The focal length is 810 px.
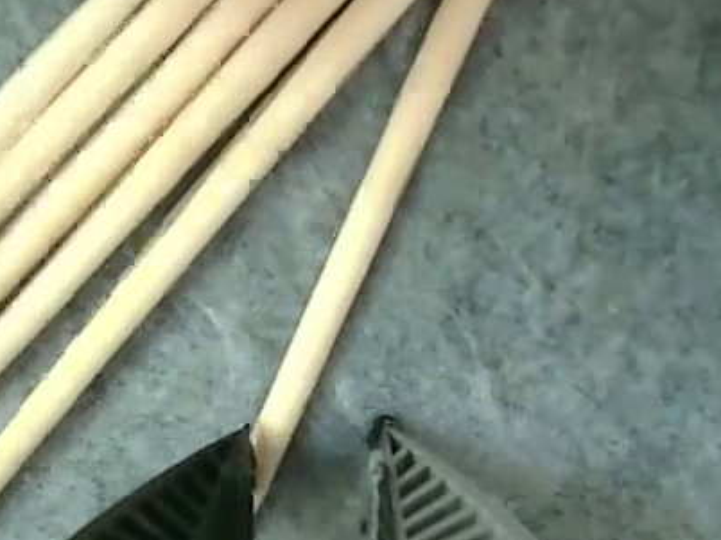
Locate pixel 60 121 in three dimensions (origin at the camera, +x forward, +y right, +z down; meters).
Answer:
(0.104, -0.039, -0.019)

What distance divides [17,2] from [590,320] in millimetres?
85

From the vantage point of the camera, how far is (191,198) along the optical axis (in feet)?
0.352

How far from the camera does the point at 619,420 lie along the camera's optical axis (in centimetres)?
11.3

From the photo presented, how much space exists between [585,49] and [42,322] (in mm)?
79

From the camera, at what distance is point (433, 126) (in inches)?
4.10

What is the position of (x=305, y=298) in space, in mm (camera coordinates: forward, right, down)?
(110, -7, 4)

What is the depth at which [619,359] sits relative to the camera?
11.1cm

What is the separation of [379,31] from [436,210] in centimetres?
2.3

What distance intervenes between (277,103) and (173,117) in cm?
1.4

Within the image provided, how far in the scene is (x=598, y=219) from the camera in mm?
106

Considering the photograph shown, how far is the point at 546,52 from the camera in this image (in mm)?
102

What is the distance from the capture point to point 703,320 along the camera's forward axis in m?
0.108

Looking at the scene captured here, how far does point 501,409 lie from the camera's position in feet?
0.372

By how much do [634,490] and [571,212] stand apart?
41 mm

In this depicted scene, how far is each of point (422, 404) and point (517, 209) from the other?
0.030 metres

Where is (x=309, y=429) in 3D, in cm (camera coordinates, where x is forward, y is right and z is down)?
(11.6, -0.7, 2.3)

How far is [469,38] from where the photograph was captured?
0.100 meters
